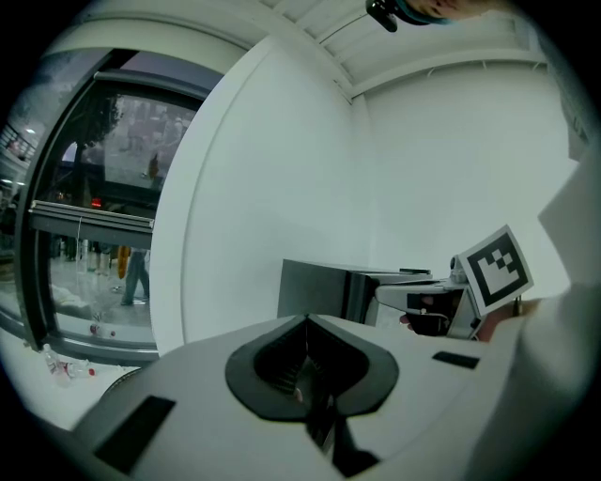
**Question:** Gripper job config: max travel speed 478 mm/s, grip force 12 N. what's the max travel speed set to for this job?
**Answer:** The max travel speed is set to 478 mm/s.

**Question:** Which sits in front relative to the camera, the point at [401, 130] or the point at [170, 219]?
**Answer:** point at [170, 219]

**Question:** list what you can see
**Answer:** A dark-framed glass panel, a clear plastic bottle, a dark grey box-like object, a device with a black and white square marker, and the gripper's black jaws.

**Question:** i need the depth for the spot at pixel [319, 287]
I need it in mm.
**Answer:** 313

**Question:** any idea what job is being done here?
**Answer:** The exact task isn't clear, but no object is plainly being gripped and a second device with a marker tag is held nearby.

**Question:** Let me know whether the point at [250, 161] is farther from the camera than 900 millimeters. (Y/N)
**Answer:** N

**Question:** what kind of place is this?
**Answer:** It's an indoor space with plain white walls and a dark-framed glass panel on the left.

